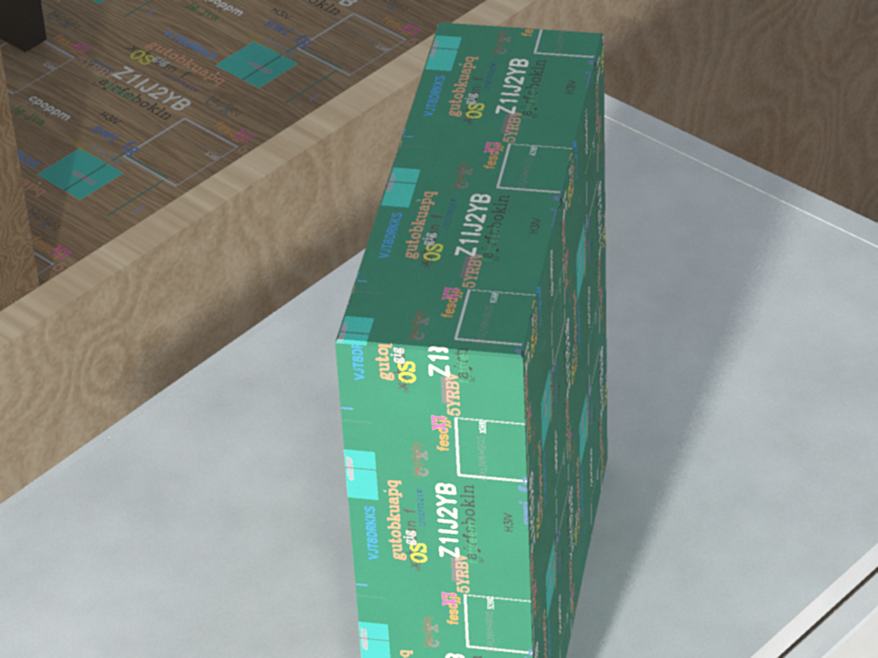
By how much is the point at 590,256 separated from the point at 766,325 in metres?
0.18

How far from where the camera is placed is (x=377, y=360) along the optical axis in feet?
2.94

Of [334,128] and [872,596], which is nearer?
[872,596]

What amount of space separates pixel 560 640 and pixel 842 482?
0.483 feet

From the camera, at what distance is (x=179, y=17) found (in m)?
3.48

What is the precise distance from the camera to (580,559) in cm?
107.5

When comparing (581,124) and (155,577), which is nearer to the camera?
(581,124)

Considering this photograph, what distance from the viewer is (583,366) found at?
3.394 feet

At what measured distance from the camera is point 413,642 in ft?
3.19

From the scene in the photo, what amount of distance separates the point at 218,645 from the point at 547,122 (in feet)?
0.76

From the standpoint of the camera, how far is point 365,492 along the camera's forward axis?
0.93m

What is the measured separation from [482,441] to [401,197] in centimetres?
8.7

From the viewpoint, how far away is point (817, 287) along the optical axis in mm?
1210

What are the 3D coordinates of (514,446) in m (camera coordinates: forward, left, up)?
(0.909, -0.023, -0.035)

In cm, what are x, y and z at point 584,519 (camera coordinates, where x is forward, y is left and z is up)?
(107.9, -5.2, -6.8)

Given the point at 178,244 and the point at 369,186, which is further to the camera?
the point at 369,186

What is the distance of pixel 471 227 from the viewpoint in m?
0.93
